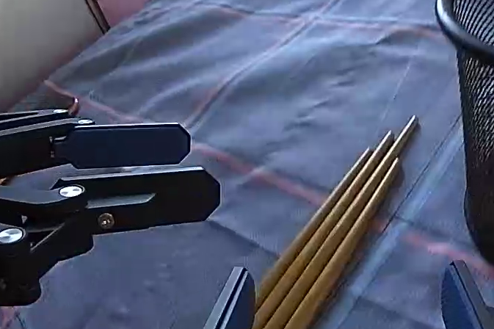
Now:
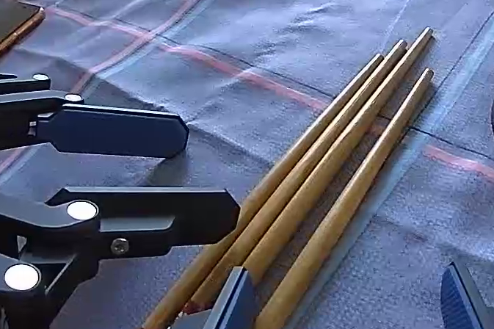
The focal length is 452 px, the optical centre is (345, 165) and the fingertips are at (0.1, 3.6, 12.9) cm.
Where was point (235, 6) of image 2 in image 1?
[247, 102]
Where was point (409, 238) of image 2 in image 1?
[387, 315]
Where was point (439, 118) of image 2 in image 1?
[418, 205]
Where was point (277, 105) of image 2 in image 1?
[283, 201]
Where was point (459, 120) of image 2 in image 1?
[436, 206]
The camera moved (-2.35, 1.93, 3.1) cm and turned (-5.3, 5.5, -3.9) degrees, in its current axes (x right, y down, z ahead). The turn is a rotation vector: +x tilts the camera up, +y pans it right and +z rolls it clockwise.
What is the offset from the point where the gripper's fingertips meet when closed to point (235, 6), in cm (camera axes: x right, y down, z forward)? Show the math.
Same point in image 1: (247, 102)
Lens distortion: too large to triangulate
Estimated depth ≈ 24.5 cm
Right of the camera ≈ -6.3 cm
Down from the camera ≈ -9.2 cm
From the fingertips = (right, down, depth) - fingertips = (-6.3, -9.2, 24.5) - (0.1, 3.6, 12.9) = (-6.4, -12.8, 11.6) cm
Would the fingertips close on that exact spot? no
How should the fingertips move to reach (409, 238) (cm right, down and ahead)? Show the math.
Same point in image 1: (387, 315)
Lens distortion: small
Without the rotation = (387, 315) rotated by (5.3, -5.5, 3.9) degrees = (334, 270)
Disparity in x = 334 - 409 = -75 px
Pixels from centre = 334 - 345 = -11 px
Depth = (focal length * move right - pixels from centre * move ahead) / disparity = (452 * (-2.35) - (-11) * 3.1) / (-75) = (-1062.2 - (-34.1)) / (-75) = -1028.1 / (-75) = 13.7 cm
Right of the camera = (x - centre x) * depth / focal length = (409 - 345) * 13.7 / 452 = 1.9 cm
Down from the camera = (y - centre y) * depth / focal length = (238 - 165) * 13.7 / 452 = 2.2 cm
From the fingertips = (right, down, depth) - fingertips = (1.9, 2.2, 13.7) - (0.1, 3.6, 12.9) = (1.8, -1.4, 0.8) cm
Would the fingertips close on that exact spot? maybe
